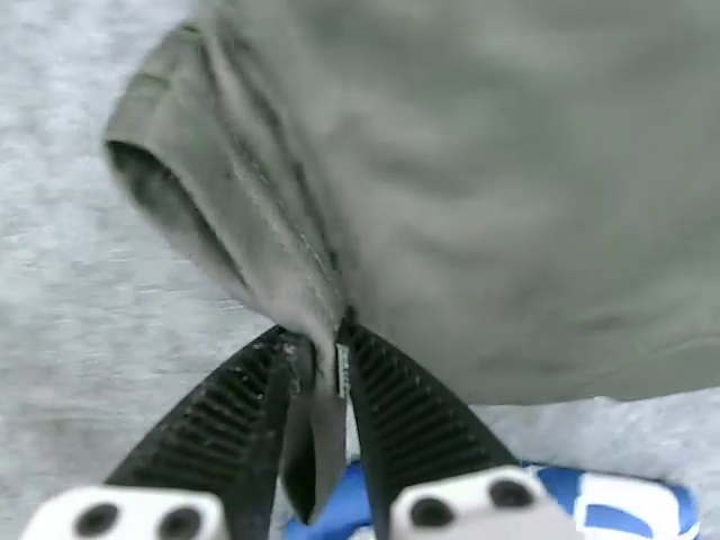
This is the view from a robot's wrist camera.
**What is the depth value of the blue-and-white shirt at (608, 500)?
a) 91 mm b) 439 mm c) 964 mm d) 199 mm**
d) 199 mm

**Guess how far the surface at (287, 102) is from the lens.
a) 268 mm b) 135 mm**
b) 135 mm

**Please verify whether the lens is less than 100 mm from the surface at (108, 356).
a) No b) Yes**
a) No

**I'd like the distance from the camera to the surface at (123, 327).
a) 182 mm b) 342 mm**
a) 182 mm

